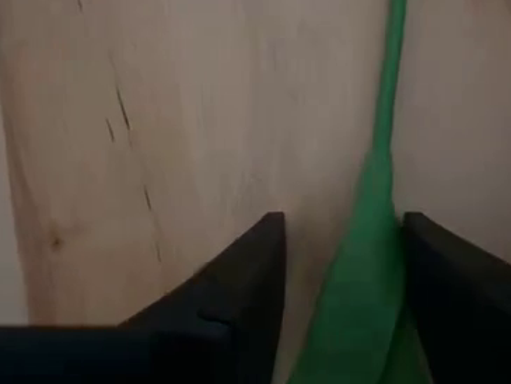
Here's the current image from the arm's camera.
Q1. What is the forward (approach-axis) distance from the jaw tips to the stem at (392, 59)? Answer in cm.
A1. About 1.2 centimetres along the axis.

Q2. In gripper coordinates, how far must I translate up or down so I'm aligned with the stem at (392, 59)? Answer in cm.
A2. The gripper should go 4.1 centimetres up.

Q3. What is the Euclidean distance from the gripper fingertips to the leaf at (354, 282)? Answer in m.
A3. Something like 0.014 metres.

